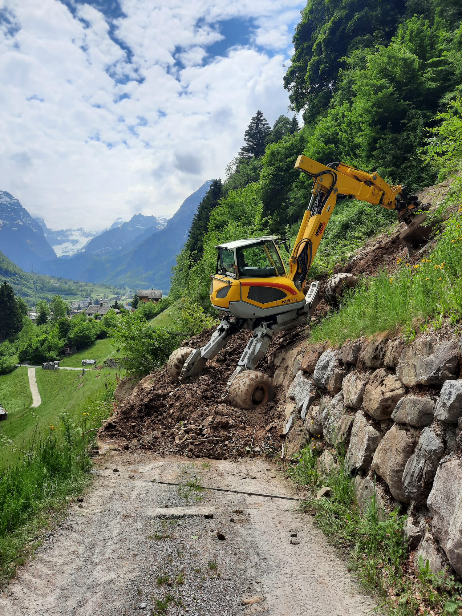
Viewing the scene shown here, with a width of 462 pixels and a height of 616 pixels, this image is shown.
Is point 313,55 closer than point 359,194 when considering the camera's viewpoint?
No

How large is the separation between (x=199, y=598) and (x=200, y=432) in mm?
4444

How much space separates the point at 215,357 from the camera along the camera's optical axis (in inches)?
454

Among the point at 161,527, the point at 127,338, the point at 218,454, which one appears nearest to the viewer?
the point at 161,527

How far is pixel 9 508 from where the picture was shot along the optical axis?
4.19m

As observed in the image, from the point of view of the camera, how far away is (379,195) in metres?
9.88

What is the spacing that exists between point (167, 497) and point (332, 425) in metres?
2.55

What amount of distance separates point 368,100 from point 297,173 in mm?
10537

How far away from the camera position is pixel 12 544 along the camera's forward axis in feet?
12.5

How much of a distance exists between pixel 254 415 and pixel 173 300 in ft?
125

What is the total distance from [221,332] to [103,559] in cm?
669

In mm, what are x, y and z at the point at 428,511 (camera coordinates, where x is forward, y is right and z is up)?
(3342, 1765, -1820)

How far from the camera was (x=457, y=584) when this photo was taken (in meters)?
2.74

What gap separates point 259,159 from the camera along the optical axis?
5488 cm

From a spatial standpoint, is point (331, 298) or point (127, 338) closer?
point (331, 298)

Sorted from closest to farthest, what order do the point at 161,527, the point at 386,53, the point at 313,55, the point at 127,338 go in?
the point at 161,527 → the point at 127,338 → the point at 386,53 → the point at 313,55

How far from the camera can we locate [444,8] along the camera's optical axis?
2539cm

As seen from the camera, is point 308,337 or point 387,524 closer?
point 387,524

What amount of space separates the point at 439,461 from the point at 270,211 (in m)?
29.7

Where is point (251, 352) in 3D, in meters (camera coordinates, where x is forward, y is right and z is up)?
(9.05, 0.49, -1.09)

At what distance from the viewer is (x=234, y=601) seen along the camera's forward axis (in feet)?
10.6

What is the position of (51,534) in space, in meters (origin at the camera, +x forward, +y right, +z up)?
(4.12, -1.98, -2.50)

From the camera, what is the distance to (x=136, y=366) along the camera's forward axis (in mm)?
14148
